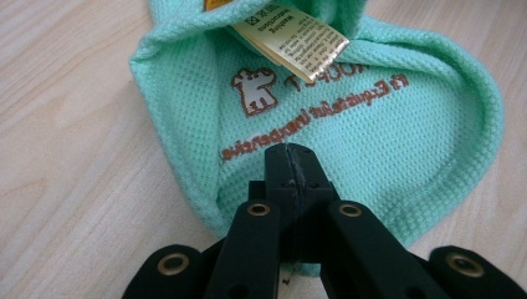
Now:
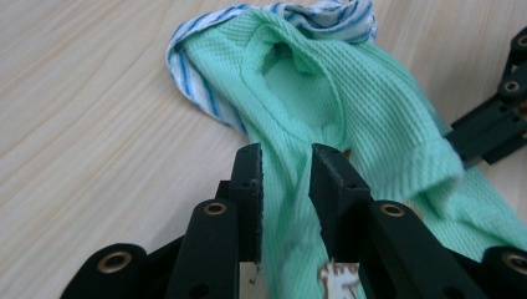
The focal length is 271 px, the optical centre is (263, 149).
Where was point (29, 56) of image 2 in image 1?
out of view
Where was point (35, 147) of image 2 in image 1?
out of view
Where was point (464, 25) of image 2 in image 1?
out of view
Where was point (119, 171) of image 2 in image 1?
out of view
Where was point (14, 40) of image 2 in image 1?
out of view
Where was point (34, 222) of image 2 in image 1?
out of view
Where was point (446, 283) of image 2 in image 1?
on the gripper
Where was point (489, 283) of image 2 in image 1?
on the gripper
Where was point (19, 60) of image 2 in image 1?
out of view
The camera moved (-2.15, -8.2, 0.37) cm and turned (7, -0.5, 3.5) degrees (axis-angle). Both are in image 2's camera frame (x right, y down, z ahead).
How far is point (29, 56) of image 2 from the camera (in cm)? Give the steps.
Same point in image 1: out of view, so can't triangulate
Depth by eye: about 18.0 cm
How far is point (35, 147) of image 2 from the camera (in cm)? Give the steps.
Same point in image 1: out of view, so can't triangulate
Depth by eye: about 15.2 cm
